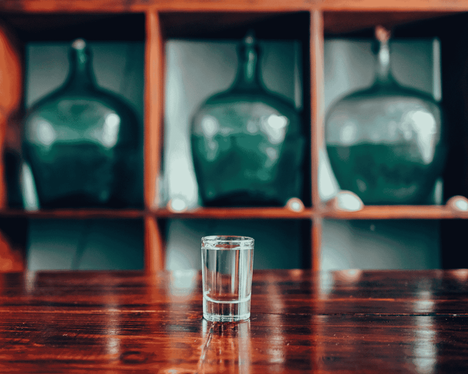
Please report the distance between the lens and the spot at pixel column 235, row 320. Roughly is fine.
514 millimeters

Please report the distance between the lens and the glass rim. Roughly is fine.
513 millimeters

Please report the distance between the lens and the shot glass. Roughly is fine.
512 millimeters

Please report the distance between the lens and the spot at pixel column 230, row 275. Roughly is fine.
512 millimeters

Please report the distance between the lens and the spot at pixel column 217, row 246. Roughly is fine.
513 millimeters

Please report the distance between the lens and the spot at pixel column 238, row 272. Roughly is fine.
513 millimeters

How far does the shot glass @ column 227, row 278 sit from the glass rim @ column 227, row 241? Roughly is fine.
30 millimeters

